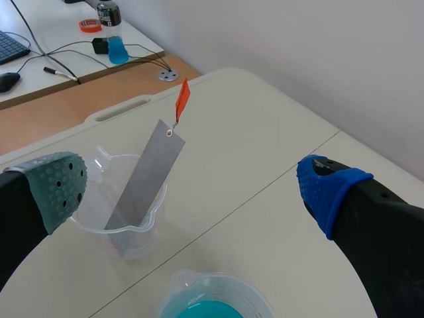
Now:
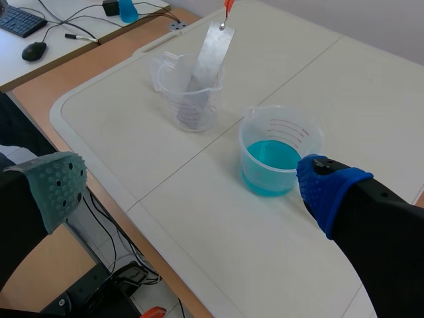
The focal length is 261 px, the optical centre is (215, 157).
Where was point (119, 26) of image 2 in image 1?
[105, 67]
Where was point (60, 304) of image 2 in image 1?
out of view
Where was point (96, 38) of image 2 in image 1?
[76, 77]
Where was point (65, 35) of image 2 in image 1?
[44, 68]
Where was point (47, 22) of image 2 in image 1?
[30, 51]
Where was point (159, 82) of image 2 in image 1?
hidden
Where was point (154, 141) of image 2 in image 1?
[64, 264]
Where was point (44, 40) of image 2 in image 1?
[19, 71]
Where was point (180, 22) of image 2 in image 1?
[171, 71]
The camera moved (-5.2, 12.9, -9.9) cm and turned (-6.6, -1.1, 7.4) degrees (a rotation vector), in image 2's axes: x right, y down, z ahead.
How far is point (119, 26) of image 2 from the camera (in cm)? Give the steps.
Match in image 1: (105, 67)
Lens distortion: small
Without the rotation = (105, 67) rotated by (6.6, 1.1, -7.4) degrees = (93, 48)
Parallax in x = 93 - 119 = -26 px
Pixels from centre = 93 - 215 = -122 px
Depth = (focal length * move right - pixels from centre * move ahead) / parallax = (261 * (-5.2) - (-122) * (-9.9)) / (-26) = (-1357.2 - 1207.8) / (-26) = -2565 / (-26) = 98.7 cm
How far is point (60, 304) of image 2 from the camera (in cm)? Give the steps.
Match in image 1: out of view, so can't triangulate
Depth ~ 44.8 cm
